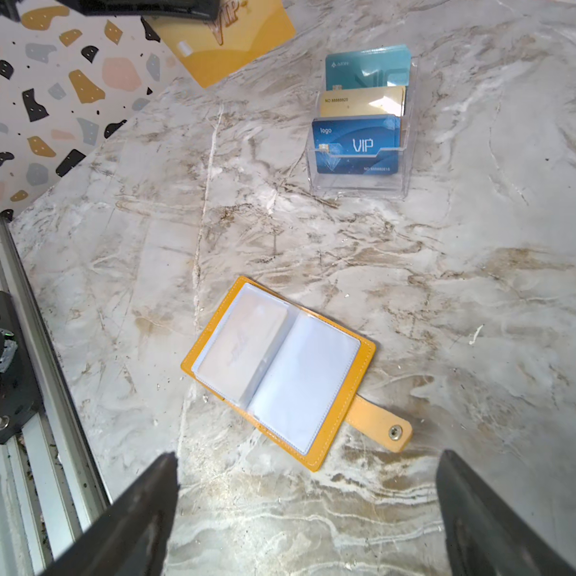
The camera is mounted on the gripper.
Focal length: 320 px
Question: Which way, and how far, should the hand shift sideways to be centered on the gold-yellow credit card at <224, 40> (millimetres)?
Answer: left 49 millimetres

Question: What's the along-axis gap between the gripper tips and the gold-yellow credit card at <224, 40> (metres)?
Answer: ~0.185 metres

